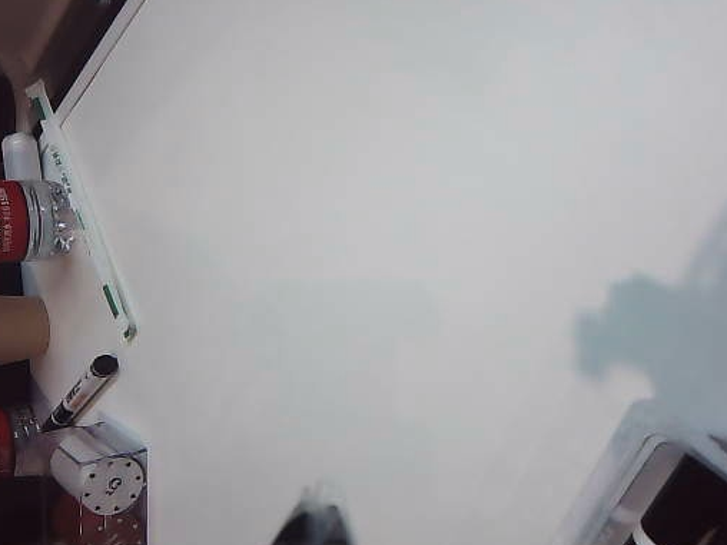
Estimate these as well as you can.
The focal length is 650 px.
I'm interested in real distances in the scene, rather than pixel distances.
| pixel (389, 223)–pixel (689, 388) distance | 130 millimeters |
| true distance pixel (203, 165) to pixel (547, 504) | 261 millimeters |
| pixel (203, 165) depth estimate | 377 millimeters |
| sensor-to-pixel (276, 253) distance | 329 millimeters |
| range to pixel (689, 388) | 183 millimeters |
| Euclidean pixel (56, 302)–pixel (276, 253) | 247 millimeters |
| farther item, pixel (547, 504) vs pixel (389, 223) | pixel (389, 223) |
